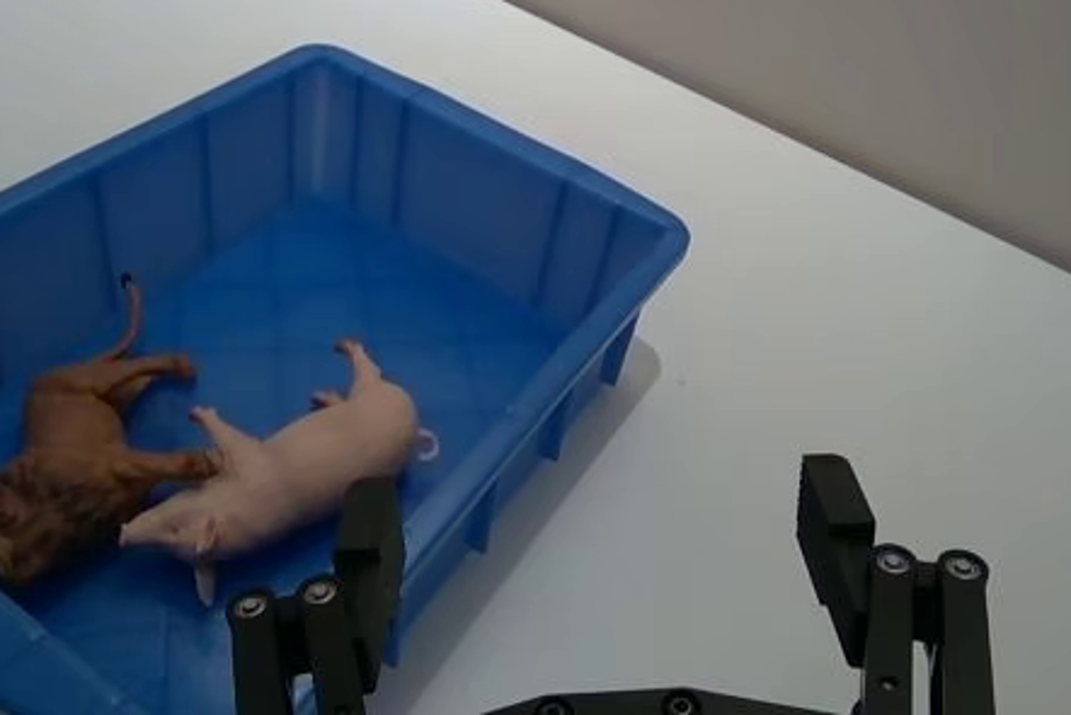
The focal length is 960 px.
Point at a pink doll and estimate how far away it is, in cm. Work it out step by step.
Position in the image: (299, 476)
Opposite edges: (138, 547), (391, 380)
Apparent span = √((391 − 138)² + (547 − 380)²) = 303 px
Real span ≈ 8.9 cm
Distance from the camera = focal length × real span / apparent span = 960 × 8.9 / 303 = 28.2 cm
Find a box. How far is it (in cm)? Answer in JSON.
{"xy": [507, 166], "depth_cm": 36.8}
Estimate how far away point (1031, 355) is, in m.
0.45
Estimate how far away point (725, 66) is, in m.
0.56
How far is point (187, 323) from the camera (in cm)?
35.4
